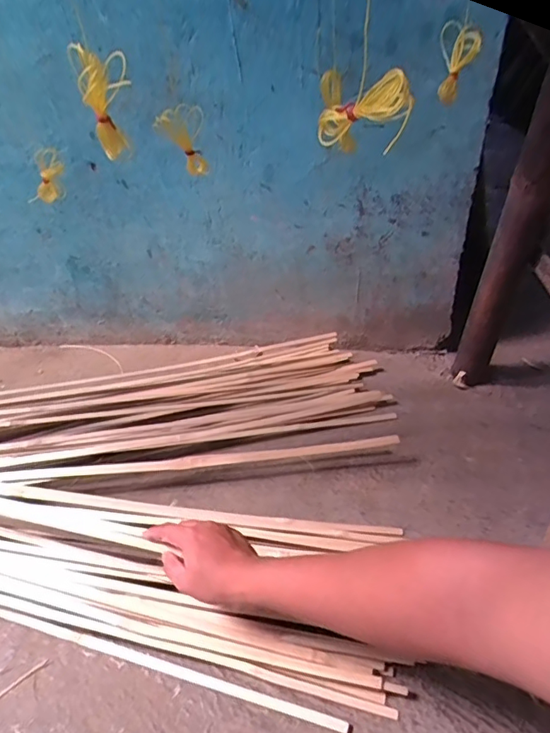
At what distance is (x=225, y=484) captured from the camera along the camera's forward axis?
83.1 centimetres

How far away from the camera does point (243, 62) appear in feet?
2.357

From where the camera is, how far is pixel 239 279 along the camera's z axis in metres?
0.970

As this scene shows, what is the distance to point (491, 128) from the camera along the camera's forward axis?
5.033 ft

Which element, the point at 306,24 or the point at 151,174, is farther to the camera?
the point at 151,174

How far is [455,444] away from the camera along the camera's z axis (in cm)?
85.4

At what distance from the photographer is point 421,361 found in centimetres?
102.0

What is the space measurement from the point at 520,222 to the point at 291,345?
1.473ft

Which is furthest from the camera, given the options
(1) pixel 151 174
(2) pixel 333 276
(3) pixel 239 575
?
(2) pixel 333 276

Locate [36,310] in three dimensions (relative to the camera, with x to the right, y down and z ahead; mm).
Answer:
(-502, -119, 1071)

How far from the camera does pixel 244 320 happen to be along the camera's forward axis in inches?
40.60

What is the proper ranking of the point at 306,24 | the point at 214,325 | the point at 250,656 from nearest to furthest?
the point at 250,656, the point at 306,24, the point at 214,325

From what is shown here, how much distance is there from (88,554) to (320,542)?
0.325 meters

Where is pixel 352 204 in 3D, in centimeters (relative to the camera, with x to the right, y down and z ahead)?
(12.7, -26.6, 83.2)

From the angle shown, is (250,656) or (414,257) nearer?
(250,656)

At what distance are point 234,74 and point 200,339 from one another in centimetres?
51.2

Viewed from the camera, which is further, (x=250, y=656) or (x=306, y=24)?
(x=306, y=24)

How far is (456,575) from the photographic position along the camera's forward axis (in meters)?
0.376

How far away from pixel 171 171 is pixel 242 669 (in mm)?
734

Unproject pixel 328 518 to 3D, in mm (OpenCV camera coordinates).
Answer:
(81, 232, 773)

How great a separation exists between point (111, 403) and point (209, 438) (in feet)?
0.600

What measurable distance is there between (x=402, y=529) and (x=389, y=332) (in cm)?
40.5

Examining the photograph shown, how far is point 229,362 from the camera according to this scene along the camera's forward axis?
3.283ft
